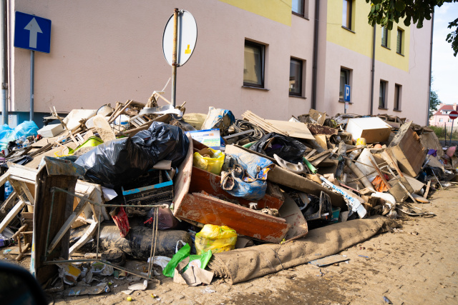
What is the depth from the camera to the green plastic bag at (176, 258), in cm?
308.2
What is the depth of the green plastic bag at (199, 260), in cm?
302.9
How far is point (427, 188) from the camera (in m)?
7.180
